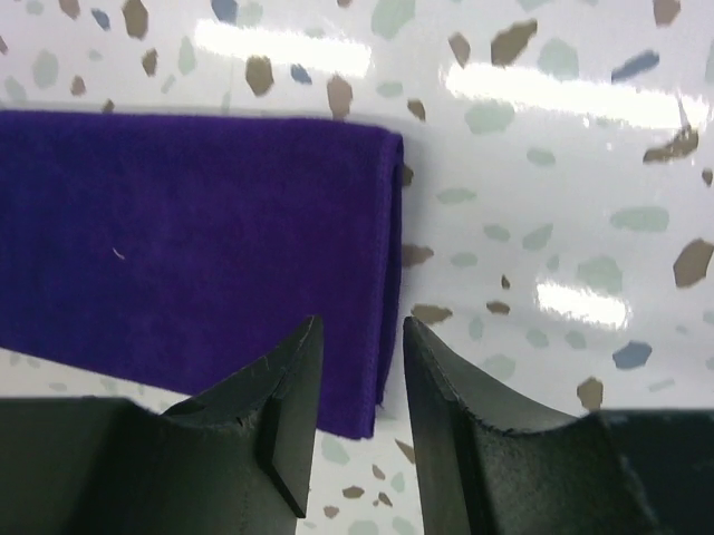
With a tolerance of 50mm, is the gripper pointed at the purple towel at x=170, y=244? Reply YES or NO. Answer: NO.
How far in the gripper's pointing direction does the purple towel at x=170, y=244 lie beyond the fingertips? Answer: 79mm.
